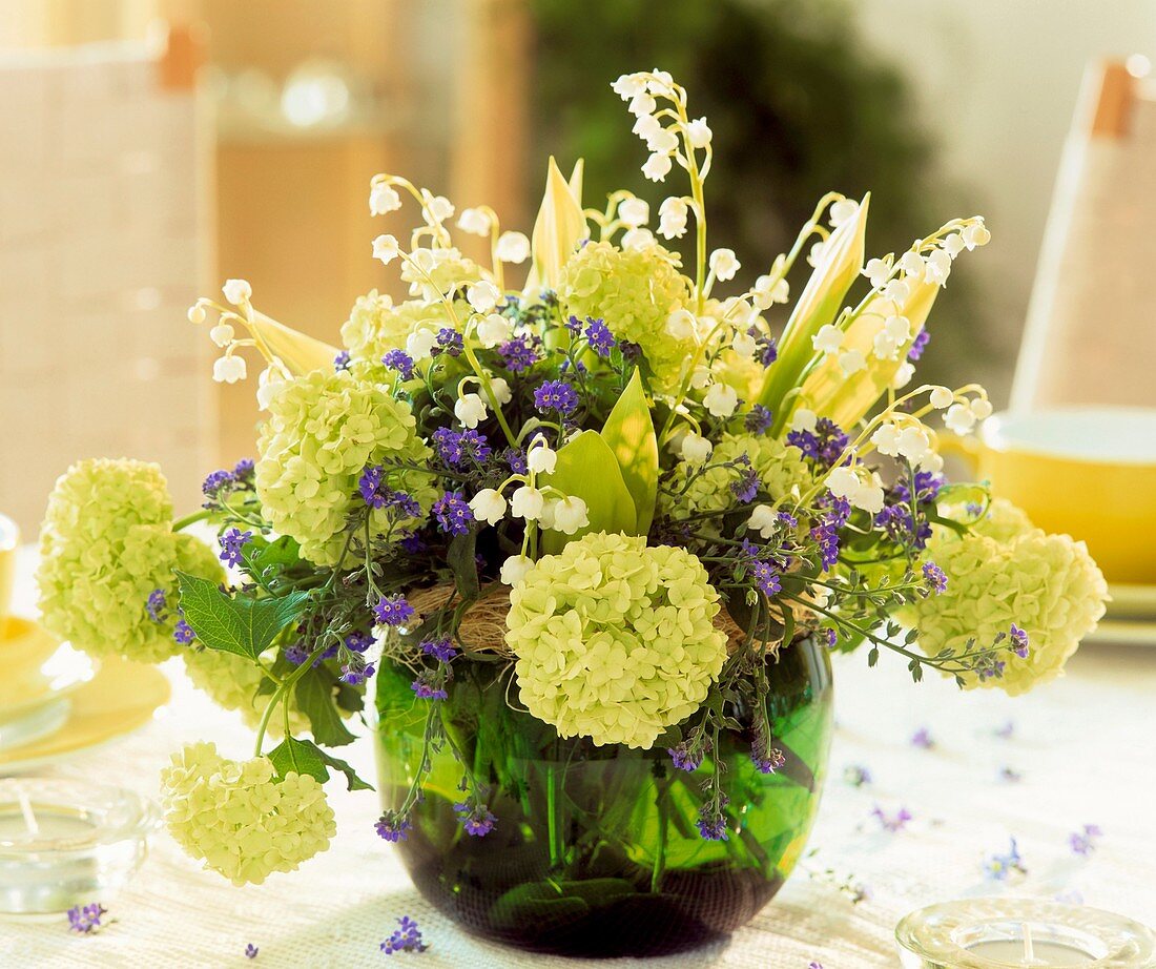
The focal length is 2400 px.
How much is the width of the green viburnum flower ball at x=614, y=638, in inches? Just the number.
2.7

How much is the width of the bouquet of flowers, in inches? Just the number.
13.4

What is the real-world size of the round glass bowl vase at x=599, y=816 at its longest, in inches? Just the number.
6.0

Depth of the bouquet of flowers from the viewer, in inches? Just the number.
31.7

